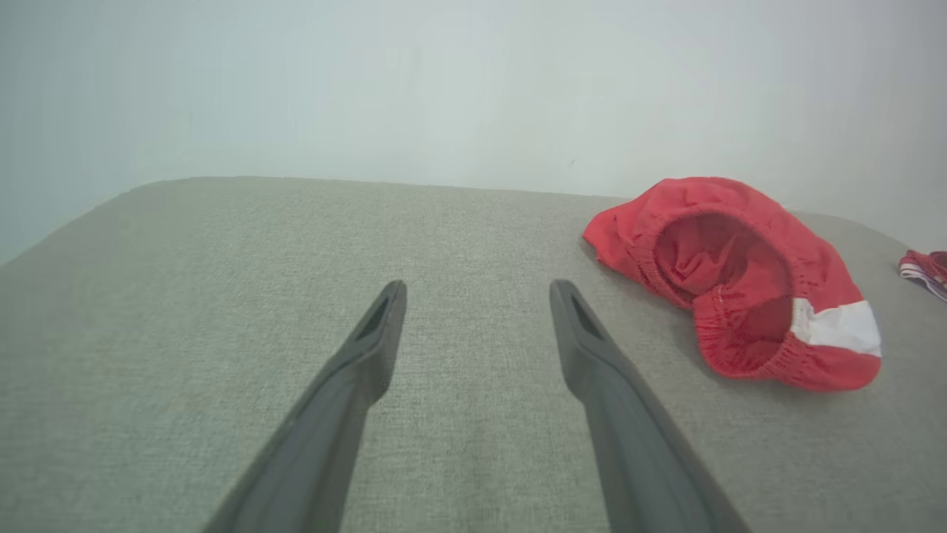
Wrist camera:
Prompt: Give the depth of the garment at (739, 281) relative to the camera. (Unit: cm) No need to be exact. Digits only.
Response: 22

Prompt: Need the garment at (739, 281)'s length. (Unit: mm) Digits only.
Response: 179

